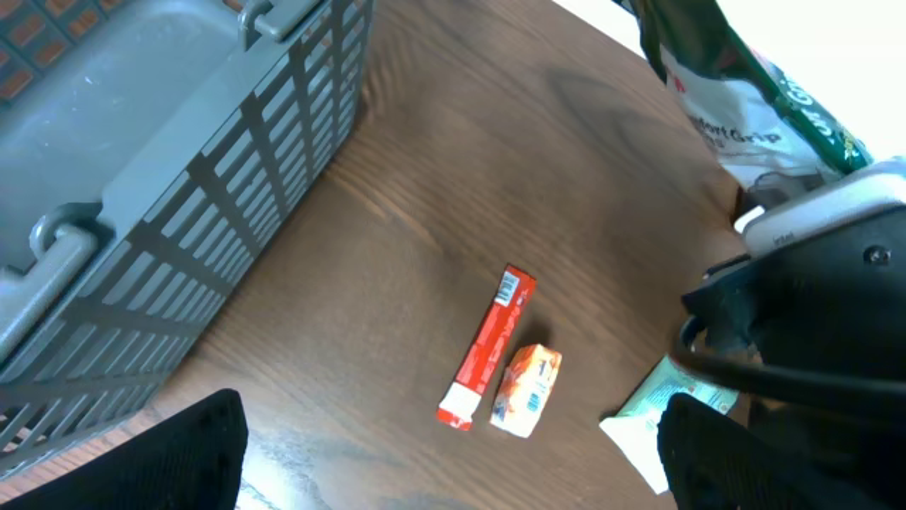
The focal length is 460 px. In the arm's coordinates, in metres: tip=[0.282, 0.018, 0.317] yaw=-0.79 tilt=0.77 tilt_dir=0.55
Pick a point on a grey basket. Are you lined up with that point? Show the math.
Grey basket: at (143, 217)
Spot straight below the gripper: (374, 396)
Error right in the picture: about -0.109 m
Error up in the picture: about 0.072 m
Picture right, in the arm's axes = (cos(yaw), sin(yaw)) = (cos(-0.79), sin(-0.79)) = (0.704, -0.710)
Picture up, in the arm's axes = (-sin(yaw), cos(yaw)) = (0.710, 0.704)
Move = error right * picture right + error up * picture up = -0.109 * (0.704, -0.710) + 0.072 * (0.710, 0.704) = (-0.026, 0.128) m
New position = tip + move = (0.282, 0.018) + (-0.026, 0.128) = (0.256, 0.146) m
Length of the move = sqrt((-0.026)^2 + 0.128^2) = 0.131 m
Lined up (within 0.02 m)? 0.131 >= 0.02, so no
